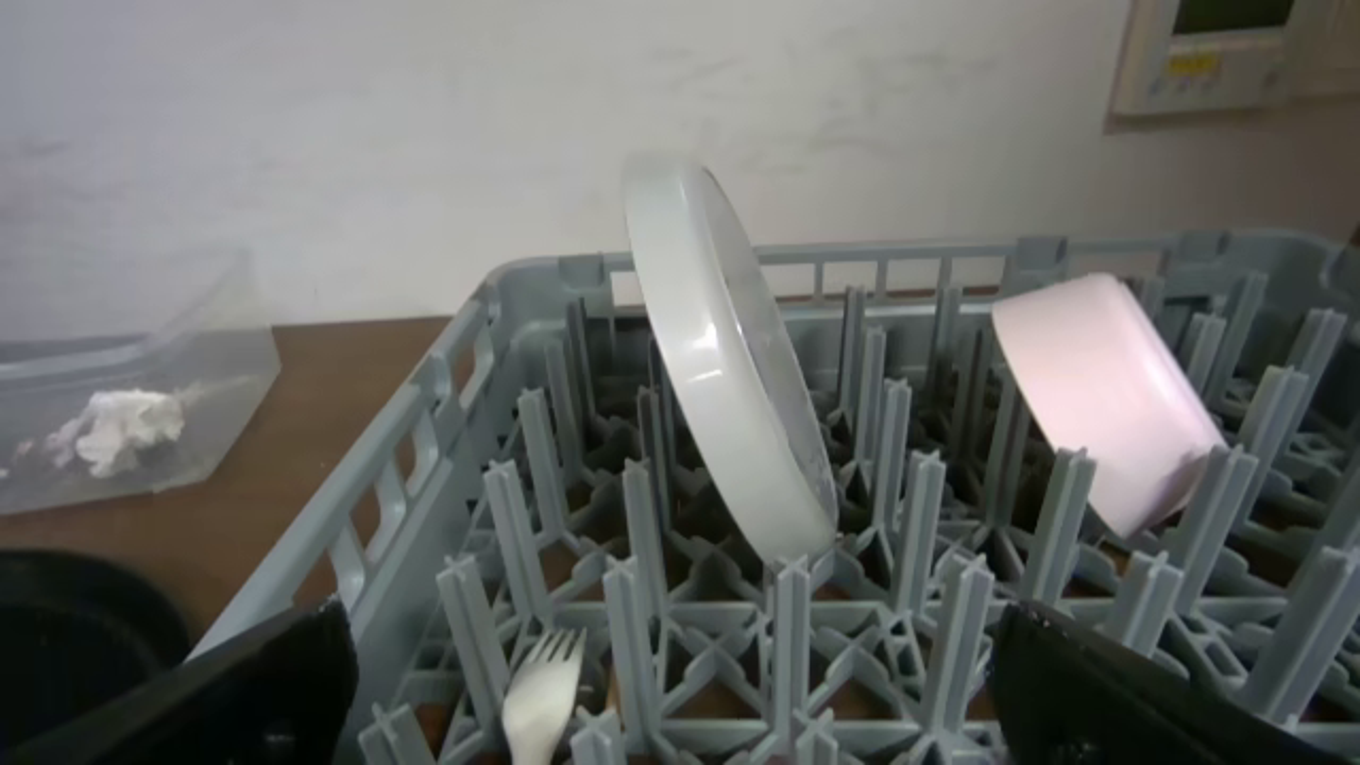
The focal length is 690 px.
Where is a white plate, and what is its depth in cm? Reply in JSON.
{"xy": [723, 349], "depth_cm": 21.2}
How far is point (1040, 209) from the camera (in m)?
0.591
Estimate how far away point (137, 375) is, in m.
0.381
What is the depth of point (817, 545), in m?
0.240
